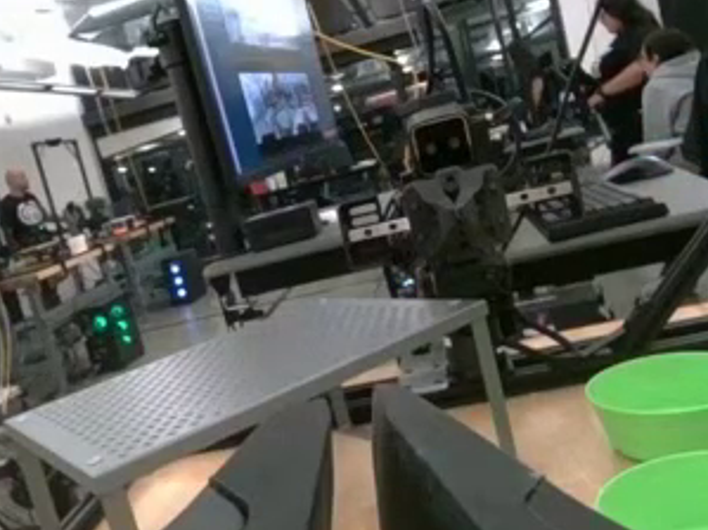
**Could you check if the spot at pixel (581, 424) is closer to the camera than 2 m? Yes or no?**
Yes.

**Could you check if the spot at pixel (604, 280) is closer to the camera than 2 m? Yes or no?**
Yes.

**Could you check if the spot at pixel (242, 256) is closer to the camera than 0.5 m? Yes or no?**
No.

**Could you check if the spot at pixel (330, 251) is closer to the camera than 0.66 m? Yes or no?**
No.

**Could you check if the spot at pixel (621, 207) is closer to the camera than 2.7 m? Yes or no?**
Yes.

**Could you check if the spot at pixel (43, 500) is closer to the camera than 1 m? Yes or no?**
Yes.

